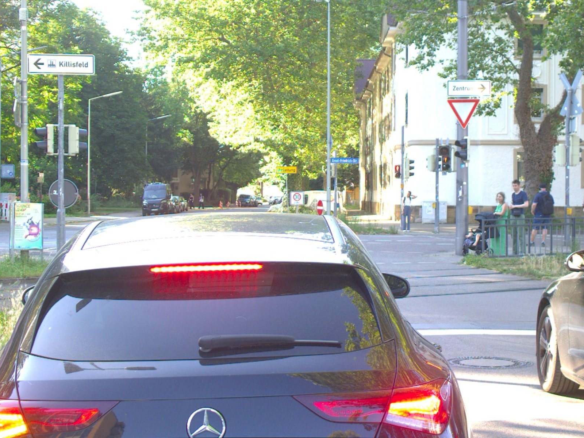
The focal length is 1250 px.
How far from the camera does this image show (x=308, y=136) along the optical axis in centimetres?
6296

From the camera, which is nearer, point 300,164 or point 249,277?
point 249,277

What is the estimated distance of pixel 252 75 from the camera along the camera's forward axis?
214 ft

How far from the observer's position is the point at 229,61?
63.1m

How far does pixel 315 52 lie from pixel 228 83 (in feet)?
19.6

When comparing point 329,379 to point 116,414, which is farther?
point 329,379

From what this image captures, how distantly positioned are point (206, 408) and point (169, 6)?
64030 millimetres

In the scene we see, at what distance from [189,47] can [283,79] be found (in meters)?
5.28

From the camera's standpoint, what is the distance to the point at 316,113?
218 ft

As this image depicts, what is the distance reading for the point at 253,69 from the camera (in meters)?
63.0

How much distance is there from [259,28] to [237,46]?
1638 mm

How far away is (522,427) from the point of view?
809 centimetres

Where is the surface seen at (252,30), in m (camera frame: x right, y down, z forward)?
(-1.92, -9.16, 61.23)

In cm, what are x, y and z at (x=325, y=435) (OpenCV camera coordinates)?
(10, 62, 360)

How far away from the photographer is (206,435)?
140 inches

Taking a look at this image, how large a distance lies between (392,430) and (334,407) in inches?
7.5

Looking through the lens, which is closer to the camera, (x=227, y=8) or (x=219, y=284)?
(x=219, y=284)

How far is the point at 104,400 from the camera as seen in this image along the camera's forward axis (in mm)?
3666

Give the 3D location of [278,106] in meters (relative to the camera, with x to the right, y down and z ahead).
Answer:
(-0.73, -6.24, 69.44)

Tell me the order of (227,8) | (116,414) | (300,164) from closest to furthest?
(116,414), (227,8), (300,164)

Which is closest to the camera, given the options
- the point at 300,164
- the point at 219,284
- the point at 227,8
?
the point at 219,284

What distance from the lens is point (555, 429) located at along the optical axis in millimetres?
8018

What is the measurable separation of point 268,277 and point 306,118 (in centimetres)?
6158
